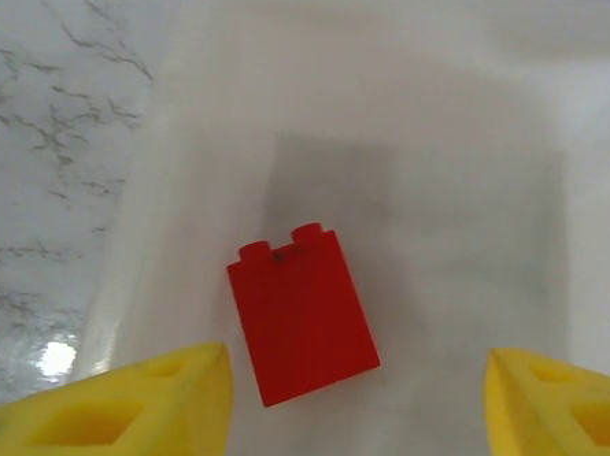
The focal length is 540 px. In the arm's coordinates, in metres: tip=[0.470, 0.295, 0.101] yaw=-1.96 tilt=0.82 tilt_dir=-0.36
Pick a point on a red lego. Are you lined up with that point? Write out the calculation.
Red lego: pixel (302, 315)
Going straight down, the gripper lands at: (363, 378)
Error right in the image ~ -0.016 m
Error up in the image ~ 0.015 m
Image right, in the arm's axes = (cos(yaw), sin(yaw)) = (cos(-1.96), sin(-1.96)) = (-0.379, -0.925)
Image up, in the arm's axes = (-sin(yaw), cos(yaw)) = (0.925, -0.379)
Move = error right * image right + error up * image up = -0.016 * (-0.379, -0.925) + 0.015 * (0.925, -0.379) = (0.020, 0.009) m
Target = tip + move = (0.470, 0.295) + (0.020, 0.009) = (0.490, 0.304) m
Length of the move = sqrt(0.020**2 + 0.009**2) = 0.022 m
Lined up (within 0.02 m)? 0.022 >= 0.02, so no
